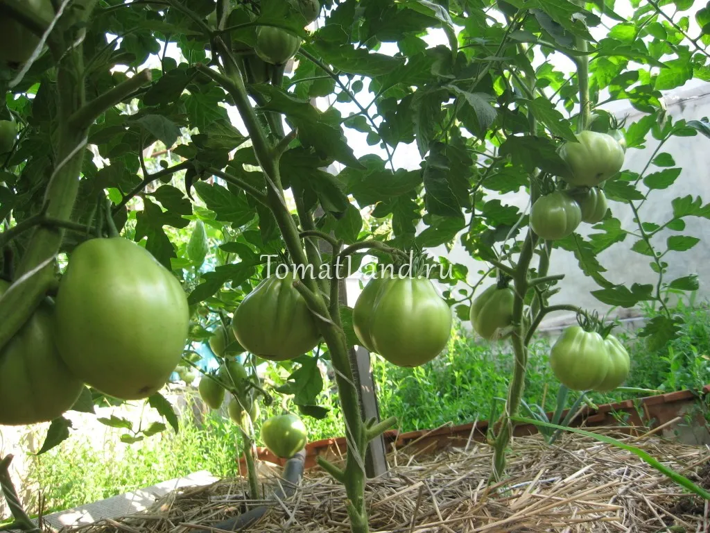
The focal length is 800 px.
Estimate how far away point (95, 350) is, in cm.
45.4
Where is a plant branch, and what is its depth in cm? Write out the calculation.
Location: (108, 100)
Edge pixels: (70, 125), (150, 71)
Apparent size = sqrt((150 - 70)**2 + (125 - 71)**2) = 97 px
Real size ~ 5.9 cm
Distance = focal length * real size / apparent size = 800 * 5.9 / 97 = 48.7 cm
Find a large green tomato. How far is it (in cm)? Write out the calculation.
Location: (120, 318)
Edge pixels: (100, 239), (140, 398)
Apparent size = sqrt((140 - 100)**2 + (398 - 239)**2) = 164 px
Real size ~ 9.4 cm
Distance = focal length * real size / apparent size = 800 * 9.4 / 164 = 45.9 cm
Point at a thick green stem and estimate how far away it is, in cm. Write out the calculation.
Location: (519, 355)
Edge pixels: (500, 479), (530, 230)
Apparent size = sqrt((530 - 500)**2 + (479 - 230)**2) = 251 px
Real size ~ 29.0 cm
Distance = focal length * real size / apparent size = 800 * 29.0 / 251 = 92.4 cm
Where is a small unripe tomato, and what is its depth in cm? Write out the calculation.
Location: (579, 359)
Edge pixels: (569, 327), (589, 389)
Apparent size = sqrt((589 - 569)**2 + (389 - 327)**2) = 65 px
Real size ~ 7.6 cm
Distance = focal length * real size / apparent size = 800 * 7.6 / 65 = 93.5 cm
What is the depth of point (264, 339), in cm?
64.5
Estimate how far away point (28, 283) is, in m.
0.469
